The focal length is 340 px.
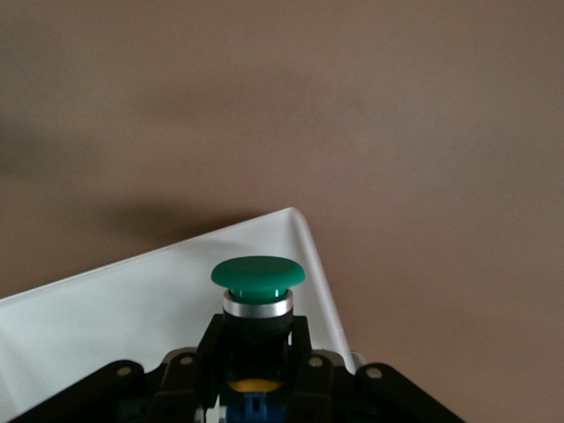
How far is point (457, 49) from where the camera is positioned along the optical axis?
0.310 meters

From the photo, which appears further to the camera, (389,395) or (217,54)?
(217,54)

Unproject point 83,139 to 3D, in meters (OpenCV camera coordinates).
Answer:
(-0.190, -0.069, 0.320)

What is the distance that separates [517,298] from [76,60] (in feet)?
1.582

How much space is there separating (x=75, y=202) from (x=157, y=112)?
11.9cm

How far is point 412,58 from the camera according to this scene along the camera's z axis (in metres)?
0.311

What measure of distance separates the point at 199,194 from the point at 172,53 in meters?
0.132

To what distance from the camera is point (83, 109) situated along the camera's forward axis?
1.040 ft

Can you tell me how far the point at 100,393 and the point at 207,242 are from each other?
0.158 m

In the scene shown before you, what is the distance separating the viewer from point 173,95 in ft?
1.035

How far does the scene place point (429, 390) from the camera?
0.349 meters

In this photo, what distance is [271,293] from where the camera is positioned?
0.480 ft

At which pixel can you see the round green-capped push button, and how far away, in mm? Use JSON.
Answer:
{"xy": [259, 275], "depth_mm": 145}

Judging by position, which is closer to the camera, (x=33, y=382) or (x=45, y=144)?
(x=33, y=382)

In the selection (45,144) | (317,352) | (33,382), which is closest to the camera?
(317,352)

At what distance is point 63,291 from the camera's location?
0.260m

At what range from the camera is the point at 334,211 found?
0.327 m

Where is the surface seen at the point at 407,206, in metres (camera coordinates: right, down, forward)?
(0.118, -0.006, 0.326)
